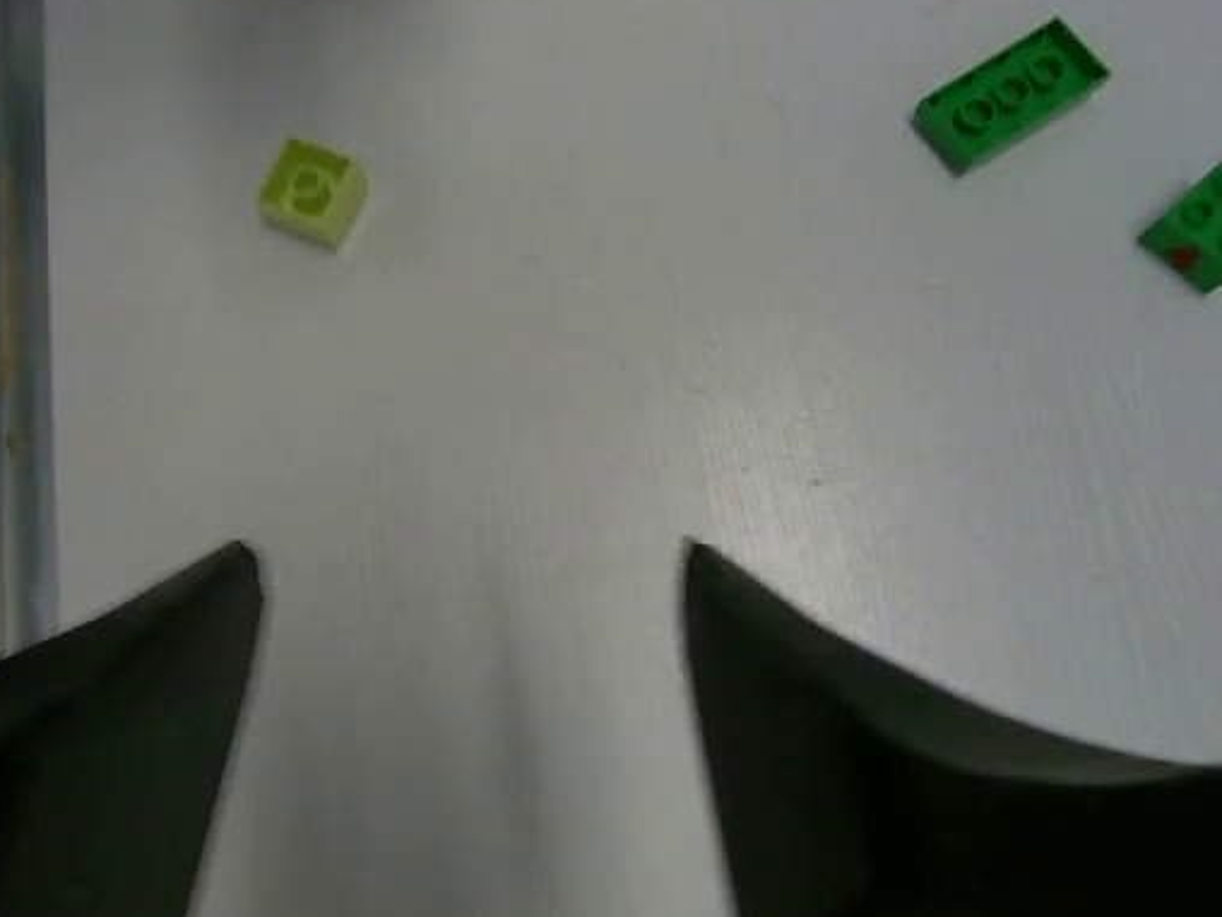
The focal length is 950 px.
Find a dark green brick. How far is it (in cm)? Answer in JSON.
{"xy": [1047, 73], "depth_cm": 36.2}
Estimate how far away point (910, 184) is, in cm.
36.4
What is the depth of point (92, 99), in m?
0.418
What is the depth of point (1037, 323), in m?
0.346
